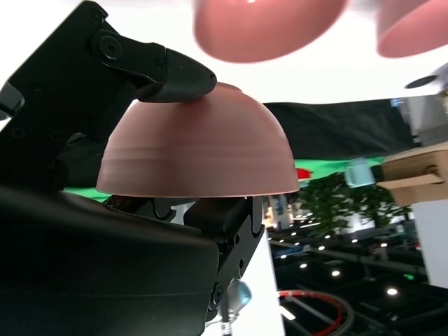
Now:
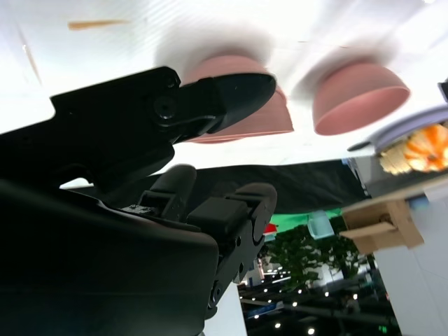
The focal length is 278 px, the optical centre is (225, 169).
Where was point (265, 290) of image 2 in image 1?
[293, 234]
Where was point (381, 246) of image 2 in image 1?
[422, 198]
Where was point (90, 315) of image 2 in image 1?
on the gripper
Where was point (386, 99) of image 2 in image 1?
out of view
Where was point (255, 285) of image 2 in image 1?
[283, 229]
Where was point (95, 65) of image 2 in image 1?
out of view
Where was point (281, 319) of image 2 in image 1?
[307, 260]
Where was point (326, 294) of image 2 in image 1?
[354, 241]
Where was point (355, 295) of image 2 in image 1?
[383, 244]
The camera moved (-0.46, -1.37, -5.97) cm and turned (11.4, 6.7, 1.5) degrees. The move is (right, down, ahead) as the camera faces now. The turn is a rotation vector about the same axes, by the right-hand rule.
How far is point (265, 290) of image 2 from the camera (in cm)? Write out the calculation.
Same point in image 1: (293, 234)
Lens distortion: small
Without the rotation = (293, 234) rotated by (-11.4, -6.7, -1.5) degrees = (265, 292)
Shift in y = 292 - 290 = 2 px, too small to triangulate
Depth by eye ≈ 523.7 cm
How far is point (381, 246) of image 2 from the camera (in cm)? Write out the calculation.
Same point in image 1: (422, 198)
Lens distortion: small
Without the rotation = (422, 198) rotated by (-11.4, -6.7, -1.5) degrees = (384, 247)
Shift in x = 384 - 381 = 3 px, too small to triangulate
Depth by eye ≈ 205.8 cm
